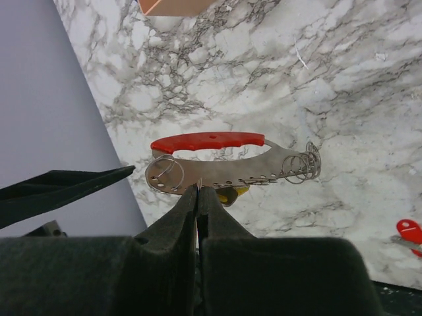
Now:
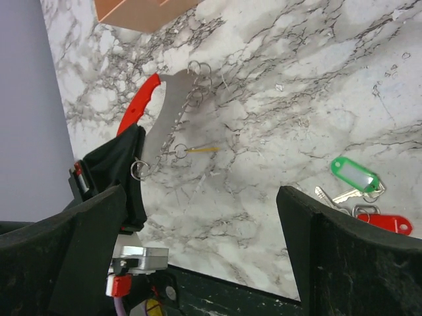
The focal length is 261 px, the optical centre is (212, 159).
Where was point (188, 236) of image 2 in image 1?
[266, 229]
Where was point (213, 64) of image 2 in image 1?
[283, 41]
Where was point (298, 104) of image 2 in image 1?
[410, 73]
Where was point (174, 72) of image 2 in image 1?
[231, 56]
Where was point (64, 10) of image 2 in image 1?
[83, 7]
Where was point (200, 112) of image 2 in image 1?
[271, 98]
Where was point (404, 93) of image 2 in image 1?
out of view
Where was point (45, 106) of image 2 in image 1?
[81, 113]
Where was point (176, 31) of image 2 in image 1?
[229, 8]
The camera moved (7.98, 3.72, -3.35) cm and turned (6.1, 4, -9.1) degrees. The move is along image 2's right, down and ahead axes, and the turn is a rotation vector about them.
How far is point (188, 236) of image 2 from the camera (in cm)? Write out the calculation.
Same point in image 1: (266, 229)
Lens distortion: small
With the camera's turn undone = (266, 229) rotated by (-6.1, -4, 9.1) degrees = (235, 265)
Parallax in x = 235 − 188 = 47 px
Pixels from centre = 235 − 212 = 23 px
Depth = (focal length × move right − pixels from centre × move ahead) ÷ parallax = (261 × 7.98 − 23 × (-3.35)) ÷ 47 = (2082.78 − (-77.05)) ÷ 47 = 2159.83 ÷ 47 = 46.0 cm
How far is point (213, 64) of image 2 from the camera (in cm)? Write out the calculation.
Same point in image 1: (283, 41)
Lens distortion: small
With the camera's turn undone = (283, 41) rotated by (-6.1, -4, 9.1) degrees = (276, 85)
Parallax in x = 276 − 213 = 63 px
Pixels from centre = 276 − 212 = 64 px
Depth = (focal length × move right − pixels from centre × move ahead) ÷ parallax = (261 × 7.98 − 64 × (-3.35)) ÷ 63 = (2082.78 − (-214.4)) ÷ 63 = 2297.18 ÷ 63 = 36.5 cm
